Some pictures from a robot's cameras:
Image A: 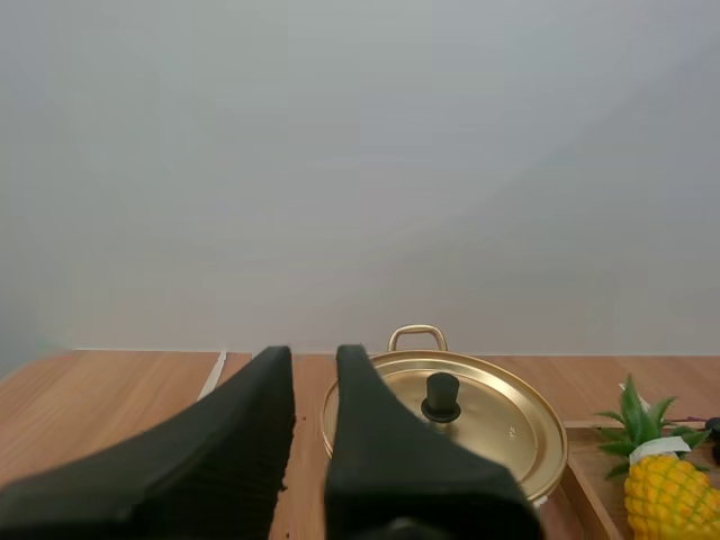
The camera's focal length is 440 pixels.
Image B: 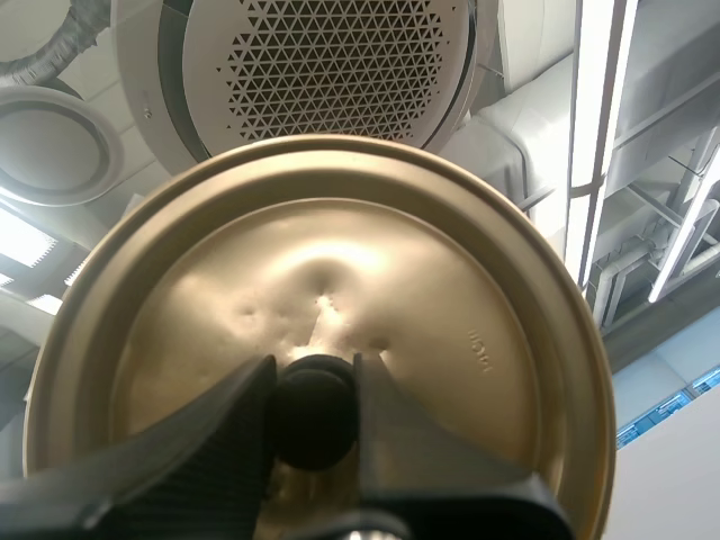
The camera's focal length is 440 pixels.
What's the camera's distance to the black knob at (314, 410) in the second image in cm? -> roughly 12.2 cm
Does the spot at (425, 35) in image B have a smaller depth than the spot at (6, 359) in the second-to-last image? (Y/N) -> N
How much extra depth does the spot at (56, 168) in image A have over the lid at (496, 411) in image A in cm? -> roughly 12.1 cm
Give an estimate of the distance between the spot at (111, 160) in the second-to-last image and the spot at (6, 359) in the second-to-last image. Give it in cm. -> roughly 29.6 cm
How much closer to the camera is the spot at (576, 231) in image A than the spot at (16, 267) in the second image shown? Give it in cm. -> 57.5 cm
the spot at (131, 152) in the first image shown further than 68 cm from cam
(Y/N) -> N
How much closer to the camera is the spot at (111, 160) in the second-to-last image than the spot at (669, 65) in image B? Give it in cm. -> 143.6 cm
